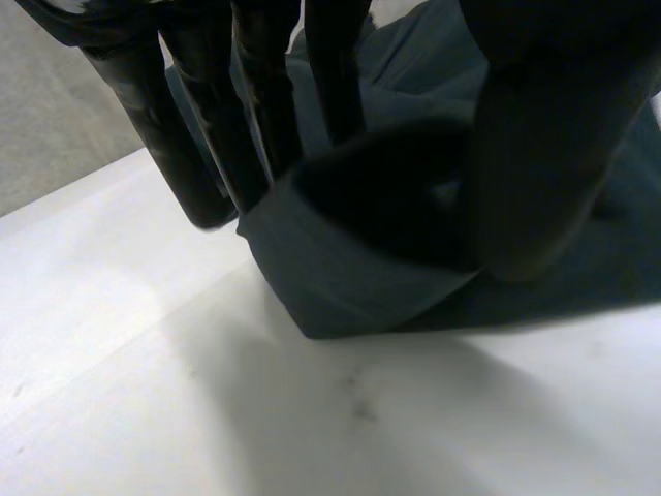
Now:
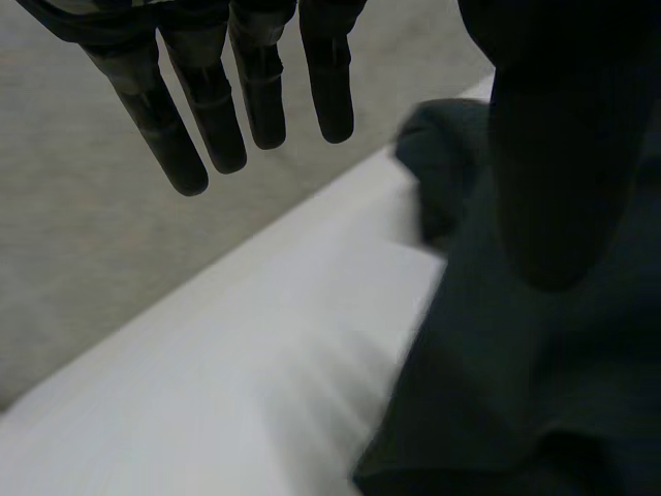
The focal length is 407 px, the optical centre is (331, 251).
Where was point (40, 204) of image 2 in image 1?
out of view
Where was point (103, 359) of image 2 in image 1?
out of view
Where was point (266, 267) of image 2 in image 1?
[56, 223]
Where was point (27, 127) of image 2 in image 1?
out of view
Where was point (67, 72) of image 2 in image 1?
out of view
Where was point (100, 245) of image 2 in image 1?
out of view
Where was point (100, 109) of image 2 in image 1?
out of view
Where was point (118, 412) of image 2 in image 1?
out of view
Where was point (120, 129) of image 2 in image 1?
out of view
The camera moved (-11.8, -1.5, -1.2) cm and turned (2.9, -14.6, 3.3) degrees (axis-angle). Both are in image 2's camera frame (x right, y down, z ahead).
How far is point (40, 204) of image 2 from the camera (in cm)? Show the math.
In image 1: out of view, so can't triangulate
Estimated depth ≈ 60.0 cm
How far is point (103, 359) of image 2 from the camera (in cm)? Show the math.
In image 1: out of view, so can't triangulate
Estimated depth ≈ 60.5 cm
